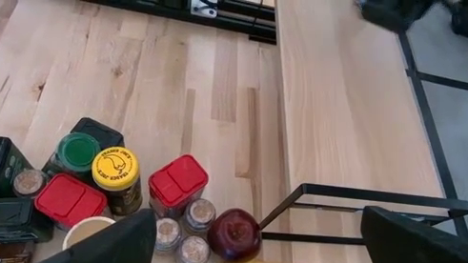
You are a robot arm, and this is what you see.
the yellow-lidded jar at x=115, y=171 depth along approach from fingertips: 8.5 inches
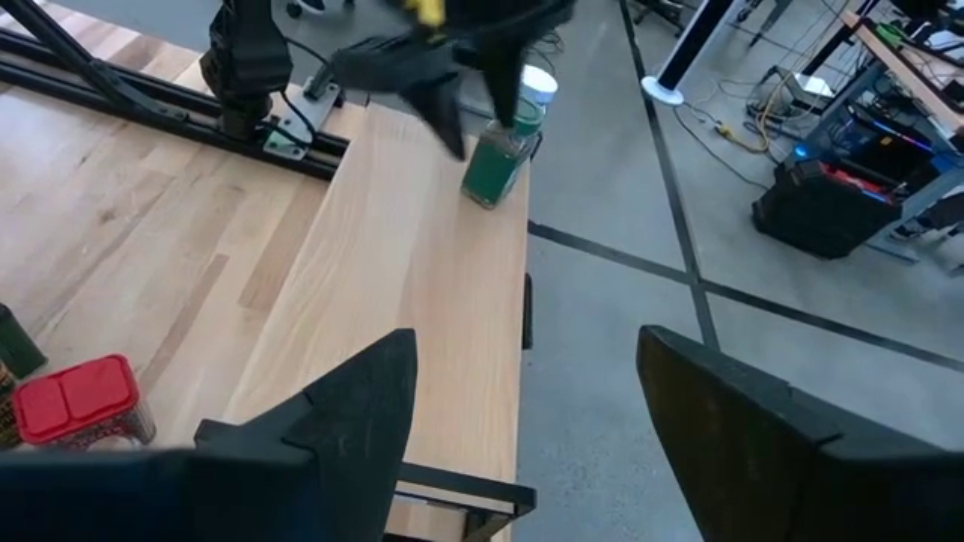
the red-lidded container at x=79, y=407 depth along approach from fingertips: 7.3 inches
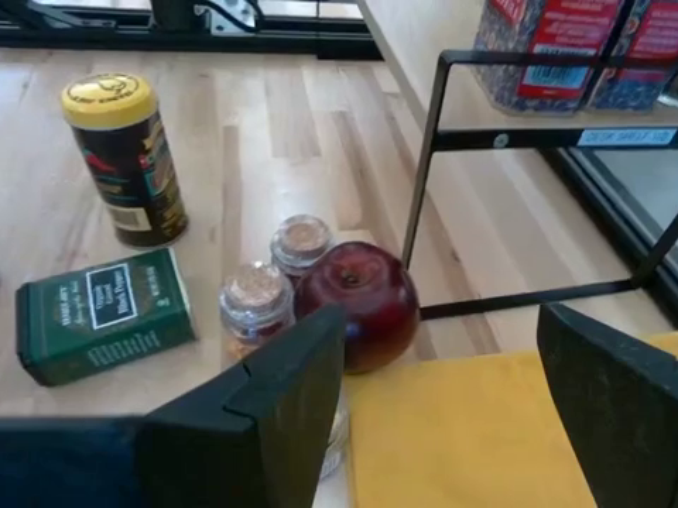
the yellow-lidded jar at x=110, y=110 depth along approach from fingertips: 6.6 inches
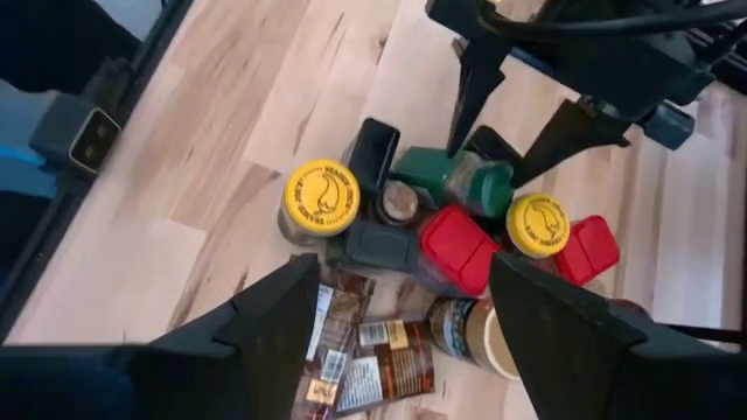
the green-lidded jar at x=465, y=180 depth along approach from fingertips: 7.2 inches
